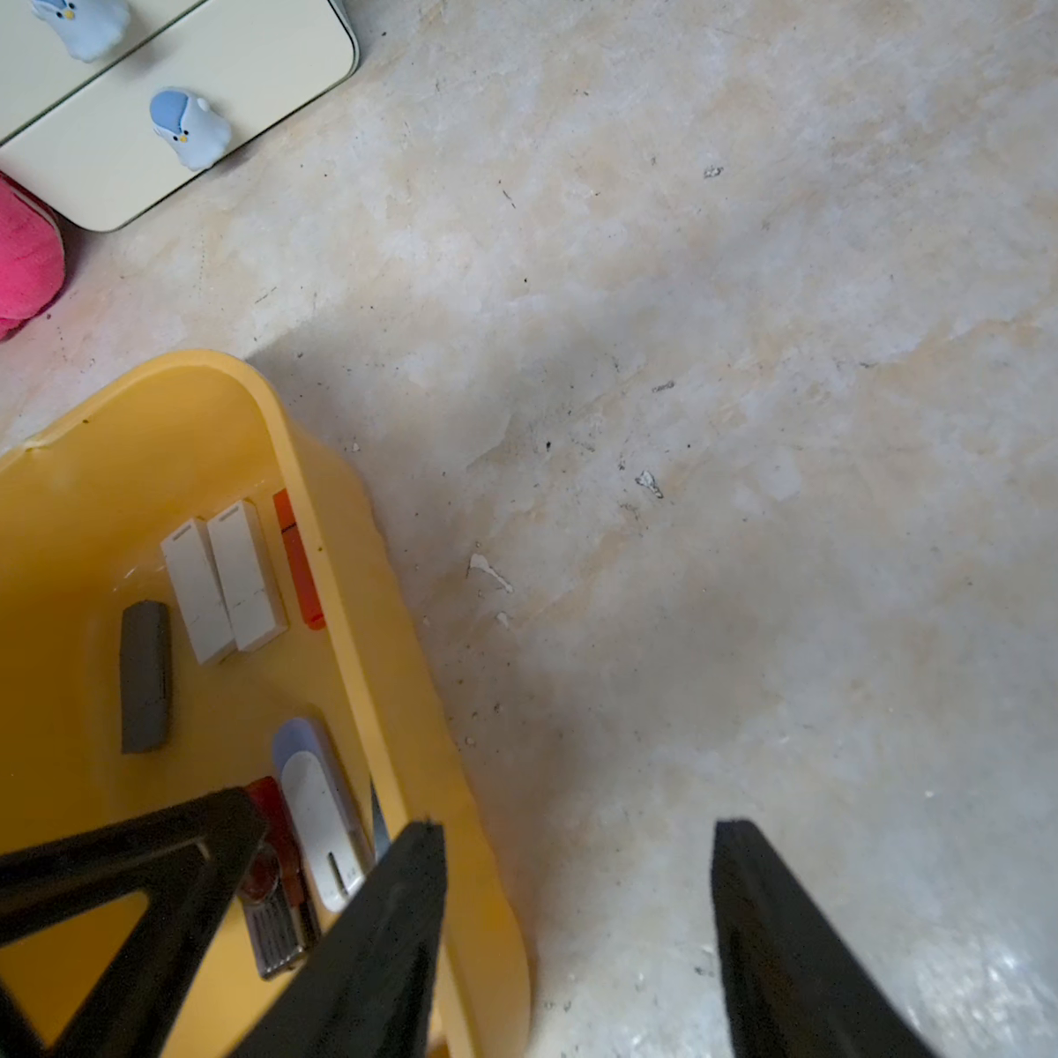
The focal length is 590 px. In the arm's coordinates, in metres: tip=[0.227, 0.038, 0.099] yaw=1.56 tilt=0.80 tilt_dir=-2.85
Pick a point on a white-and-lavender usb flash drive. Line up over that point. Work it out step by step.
White-and-lavender usb flash drive: at (317, 805)
Where the gripper would land: (647, 786)
Gap right in the image ≈ -0.107 m
Gap up in the image ≈ -0.008 m
Image right, in the arm's axes = (cos(yaw), sin(yaw)) = (cos(1.56), sin(1.56)) = (0.011, 1.000)
Image up, in the arm's axes = (-sin(yaw), cos(yaw)) = (-1.000, 0.011)
Move = gap right × image right + gap up × image up = -0.107 × (0.011, 1.000) + (-0.008) × (-1.000, 0.011) = (0.007, -0.107) m
Goal = tip + move = (0.227, 0.038) + (0.007, -0.107) = (0.234, -0.069) m
Length of the move = √(0.007² + (-0.107)²) = 0.107 m
Lined up already (within 0.02 m)? 0.107 ≥ 0.02, so no
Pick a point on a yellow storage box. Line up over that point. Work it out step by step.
Yellow storage box: at (54, 441)
Where the gripper would land: (647, 786)
Gap right in the image ≈ -0.195 m
Gap up in the image ≈ 0.104 m
Image right, in the arm's axes = (cos(yaw), sin(yaw)) = (cos(1.56), sin(1.56)) = (0.011, 1.000)
Image up, in the arm's axes = (-sin(yaw), cos(yaw)) = (-1.000, 0.011)
Move = gap right × image right + gap up × image up = -0.195 × (0.011, 1.000) + 0.104 × (-1.000, 0.011) = (-0.106, -0.194) m
Goal = tip + move = (0.227, 0.038) + (-0.106, -0.194) = (0.121, -0.156) m
Length of the move = √((-0.106)² + (-0.194)²) = 0.221 m
Lined up already (within 0.02 m)? 0.221 ≥ 0.02, so no
